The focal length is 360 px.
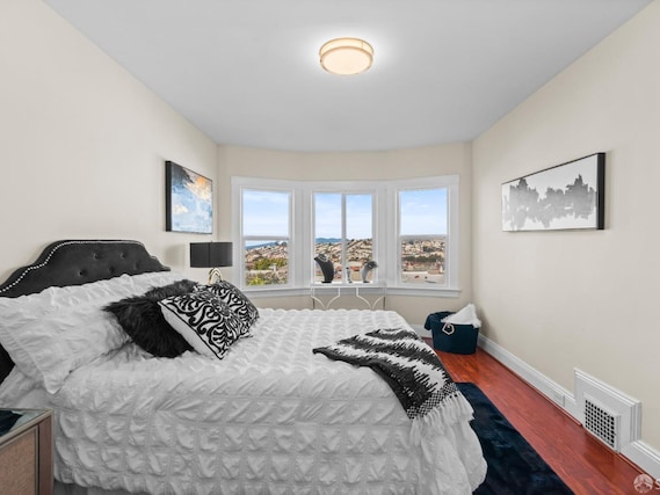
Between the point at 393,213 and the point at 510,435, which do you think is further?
the point at 393,213

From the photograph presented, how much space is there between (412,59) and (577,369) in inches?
98.3

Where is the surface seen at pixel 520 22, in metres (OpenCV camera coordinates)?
(1.11, -1.31, 2.04)

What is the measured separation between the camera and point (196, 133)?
12.9ft

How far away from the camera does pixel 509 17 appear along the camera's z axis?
2001 millimetres

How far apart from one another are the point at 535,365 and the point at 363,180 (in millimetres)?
2977

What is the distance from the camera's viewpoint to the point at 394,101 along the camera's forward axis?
318 cm

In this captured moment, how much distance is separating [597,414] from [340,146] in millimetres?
3691

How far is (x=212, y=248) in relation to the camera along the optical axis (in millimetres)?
3420

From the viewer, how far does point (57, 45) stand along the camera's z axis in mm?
2079

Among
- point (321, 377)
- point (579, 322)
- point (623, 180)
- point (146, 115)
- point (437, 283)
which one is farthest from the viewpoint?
point (437, 283)

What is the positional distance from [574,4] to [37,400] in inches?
130

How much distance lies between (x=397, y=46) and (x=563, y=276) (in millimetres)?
2074

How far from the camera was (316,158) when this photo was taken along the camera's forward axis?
16.0 ft

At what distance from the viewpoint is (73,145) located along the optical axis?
7.26 ft

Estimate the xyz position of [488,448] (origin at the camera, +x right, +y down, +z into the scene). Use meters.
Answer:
(0.99, 1.24, 2.19)

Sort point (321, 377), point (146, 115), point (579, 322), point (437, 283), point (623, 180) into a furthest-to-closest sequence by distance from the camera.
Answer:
point (437, 283), point (146, 115), point (579, 322), point (623, 180), point (321, 377)

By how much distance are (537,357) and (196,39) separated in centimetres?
355

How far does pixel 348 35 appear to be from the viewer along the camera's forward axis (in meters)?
2.22

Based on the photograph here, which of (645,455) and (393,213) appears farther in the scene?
(393,213)

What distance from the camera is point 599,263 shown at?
2.32 metres

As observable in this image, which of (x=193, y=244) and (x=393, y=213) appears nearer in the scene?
(x=193, y=244)

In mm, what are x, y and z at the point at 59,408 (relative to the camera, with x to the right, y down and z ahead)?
(-1183, 707, 1608)
